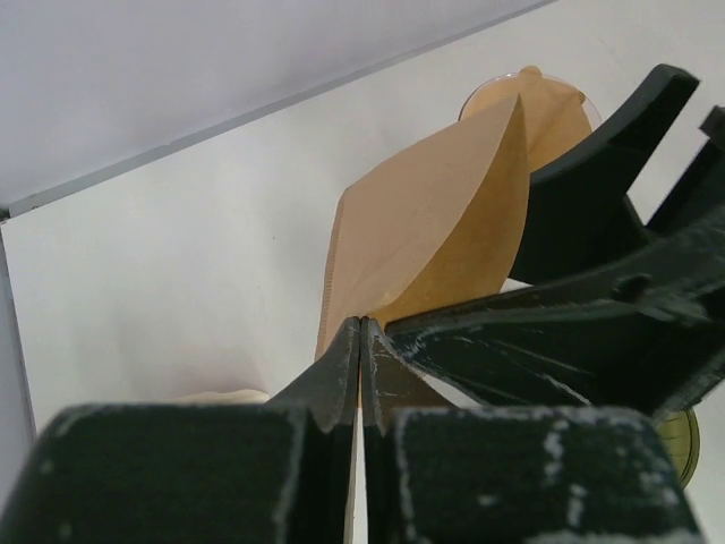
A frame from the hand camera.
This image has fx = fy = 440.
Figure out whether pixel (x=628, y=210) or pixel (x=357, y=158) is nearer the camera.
Pixel (x=628, y=210) is in front.

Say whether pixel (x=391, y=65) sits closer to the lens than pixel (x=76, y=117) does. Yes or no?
No.

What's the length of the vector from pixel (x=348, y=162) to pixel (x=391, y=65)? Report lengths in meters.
Close to 0.172m.

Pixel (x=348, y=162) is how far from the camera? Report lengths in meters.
Estimated at 0.597m.

